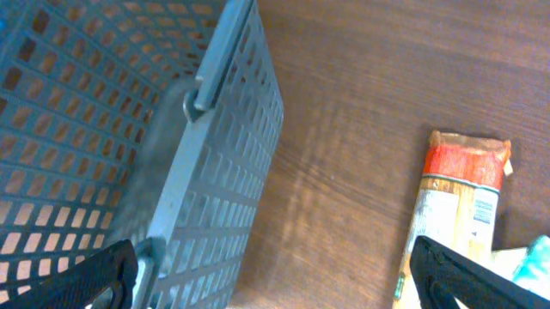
1. Along the approach axis only, how far from the fingertips to the barcode?
It's 198 millimeters.
2. How far in the gripper's pointing direction does the grey perforated basket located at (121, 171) lie beyond the fingertips?
Looks like 324 millimeters.
